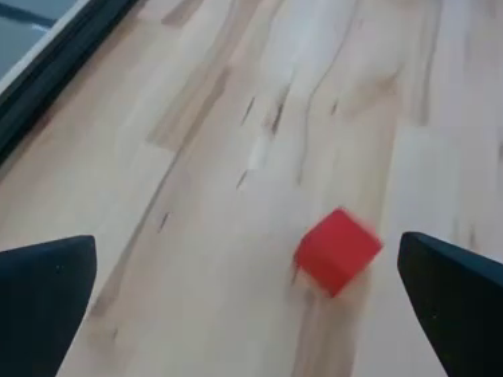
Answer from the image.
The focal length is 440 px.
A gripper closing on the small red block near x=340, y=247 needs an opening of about 3.1 cm.
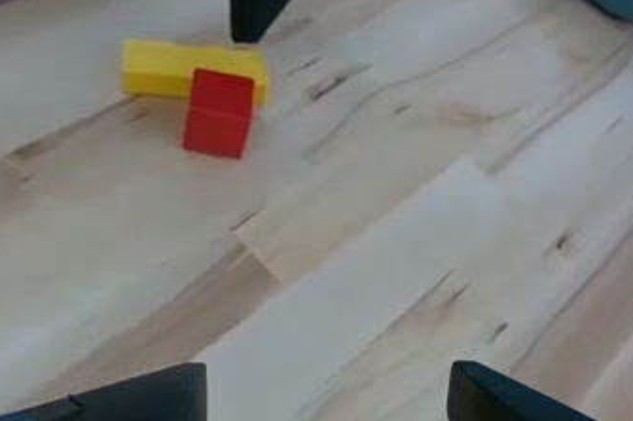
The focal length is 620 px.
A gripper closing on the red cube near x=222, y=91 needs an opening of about 3.1 cm.
